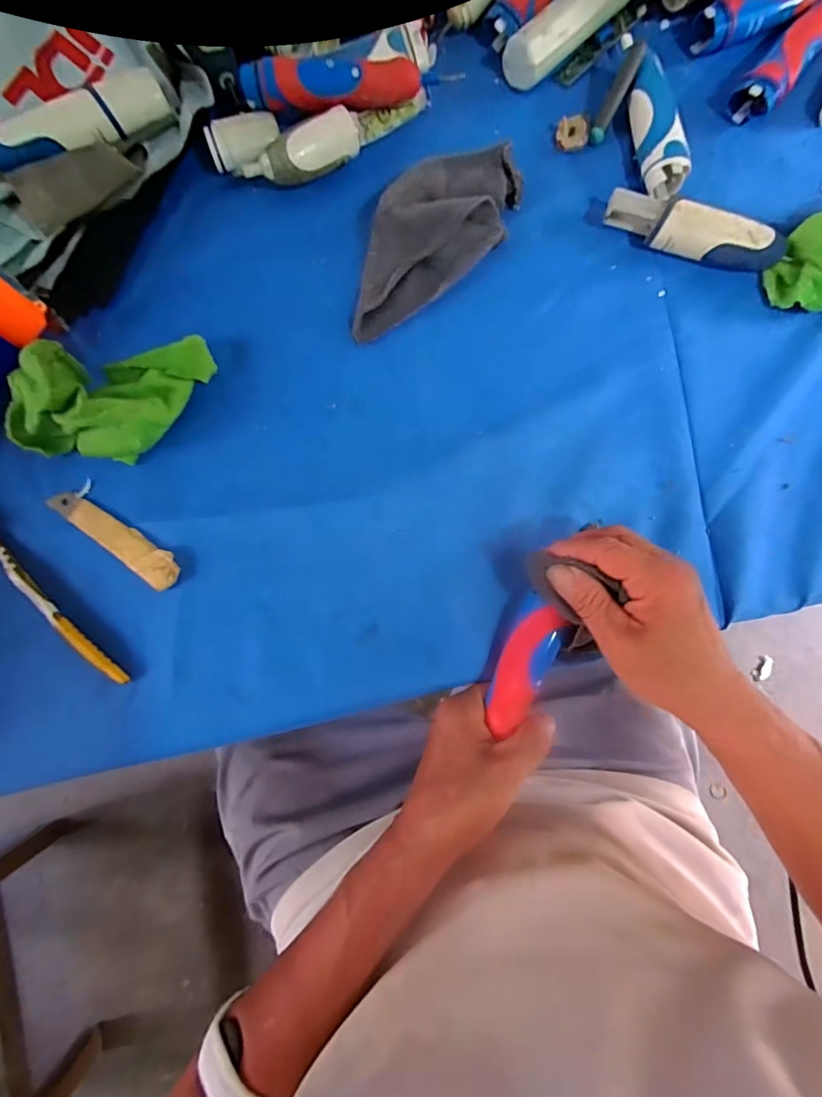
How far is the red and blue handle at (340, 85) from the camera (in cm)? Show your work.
Edges: (238, 87), (421, 80)
Physical size ≈ 13.6 cm
Size in pixels = √((421 − 238)² + (87 − 80)²) = 183 px
Focal length ≈ 470 px
Depth = focal length × physical size ÷ size in pixels = 470 × 13.6 ÷ 183 = 34.9 cm
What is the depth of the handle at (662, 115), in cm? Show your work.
Edges: (641, 61), (677, 192)
Physical size ≈ 10.6 cm
Size in pixels = √((677 − 641)² + (192 − 61)²) = 136 px
Depth = focal length × physical size ÷ size in pixels = 470 × 10.6 ÷ 136 = 36.6 cm
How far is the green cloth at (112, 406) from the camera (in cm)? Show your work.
Edges: (7, 378), (216, 373)
Physical size ≈ 14.7 cm
Size in pixels = √((216 − 7)² + (378 − 373)²) = 209 px
Depth = focal length × physical size ÷ size in pixels = 470 × 14.7 ÷ 209 = 33.1 cm
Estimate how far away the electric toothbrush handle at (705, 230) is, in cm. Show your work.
Edges: (606, 205), (782, 256)
Physical size ≈ 14.0 cm
Size in pixels = √((782 − 606)² + (256 − 205)²) = 183 px
Depth = focal length × physical size ÷ size in pixels = 470 × 14.0 ÷ 183 = 36.0 cm
